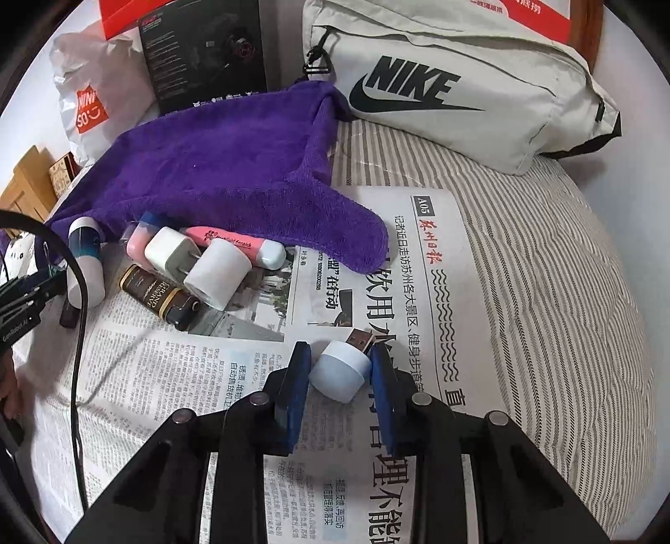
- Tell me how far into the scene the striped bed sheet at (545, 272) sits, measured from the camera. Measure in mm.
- The camera is 157 millimetres from the striped bed sheet at (545, 272).
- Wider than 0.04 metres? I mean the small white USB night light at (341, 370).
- no
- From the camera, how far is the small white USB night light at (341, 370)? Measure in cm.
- Looks like 10.6 centimetres.
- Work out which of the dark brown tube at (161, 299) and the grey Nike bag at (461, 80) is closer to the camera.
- The dark brown tube, by the look of it.
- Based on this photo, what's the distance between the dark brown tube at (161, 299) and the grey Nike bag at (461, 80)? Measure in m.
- approx 0.300 metres
